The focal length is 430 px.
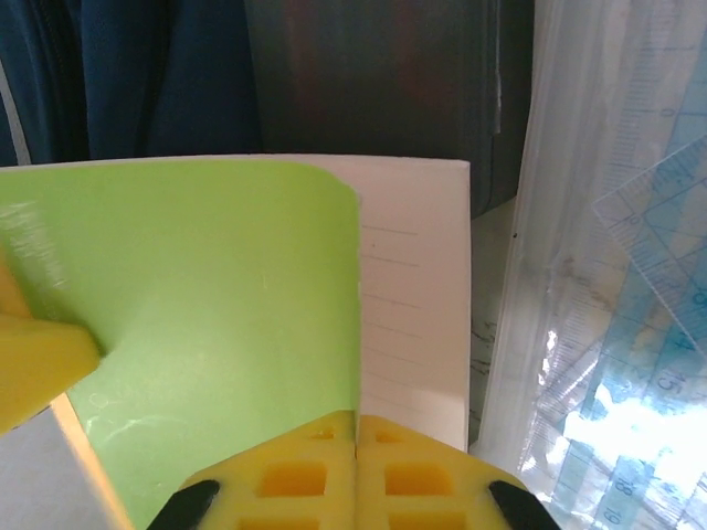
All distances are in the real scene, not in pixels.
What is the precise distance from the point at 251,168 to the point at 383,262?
0.045 meters

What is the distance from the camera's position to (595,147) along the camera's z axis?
0.283 ft

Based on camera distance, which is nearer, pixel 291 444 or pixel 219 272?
pixel 291 444

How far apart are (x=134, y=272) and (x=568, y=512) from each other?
15.2 centimetres

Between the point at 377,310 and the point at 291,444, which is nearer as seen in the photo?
the point at 291,444

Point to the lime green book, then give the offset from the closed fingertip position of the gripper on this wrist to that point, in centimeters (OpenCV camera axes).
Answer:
[210,298], offset (-4.7, -2.5, 4.4)

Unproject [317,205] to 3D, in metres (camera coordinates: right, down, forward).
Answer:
(-0.009, -0.014, 0.107)

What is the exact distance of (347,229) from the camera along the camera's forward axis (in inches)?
4.07

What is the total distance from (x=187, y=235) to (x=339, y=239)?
5.4 centimetres

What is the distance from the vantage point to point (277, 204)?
0.374 feet

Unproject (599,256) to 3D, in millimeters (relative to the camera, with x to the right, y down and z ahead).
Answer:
(52, -2, 92)

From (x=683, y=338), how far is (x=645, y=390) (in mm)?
15

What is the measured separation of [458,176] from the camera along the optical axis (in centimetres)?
8.7

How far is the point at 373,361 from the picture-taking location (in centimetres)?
11.1

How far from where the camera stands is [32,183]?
0.140 metres

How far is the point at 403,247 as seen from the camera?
0.318 feet

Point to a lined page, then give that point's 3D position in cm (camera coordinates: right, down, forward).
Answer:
[413,288], at (1.3, 0.6, 10.0)

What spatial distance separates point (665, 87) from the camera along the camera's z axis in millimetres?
76

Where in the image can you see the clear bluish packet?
(603,331)

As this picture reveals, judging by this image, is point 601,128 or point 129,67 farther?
point 129,67
